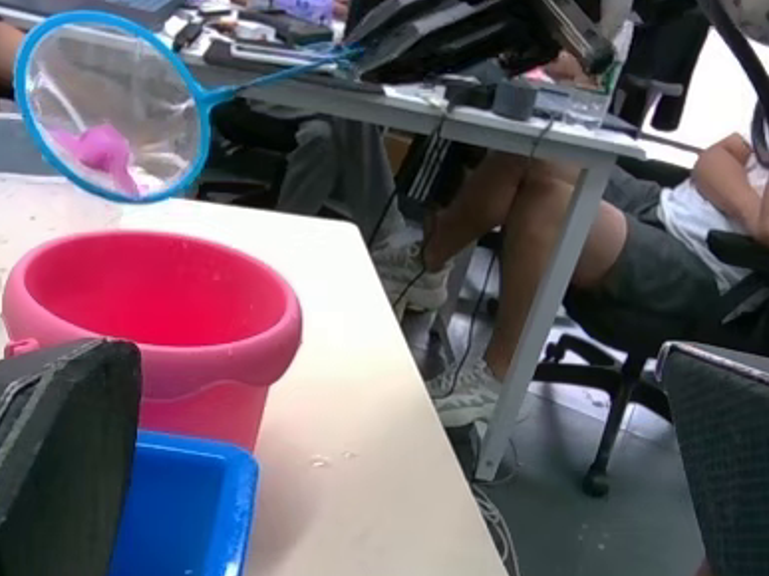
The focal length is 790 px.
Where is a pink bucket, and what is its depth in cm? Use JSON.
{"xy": [211, 318], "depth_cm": 35.9}
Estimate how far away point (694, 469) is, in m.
0.093
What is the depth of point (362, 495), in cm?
38.4
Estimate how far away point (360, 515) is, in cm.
37.0
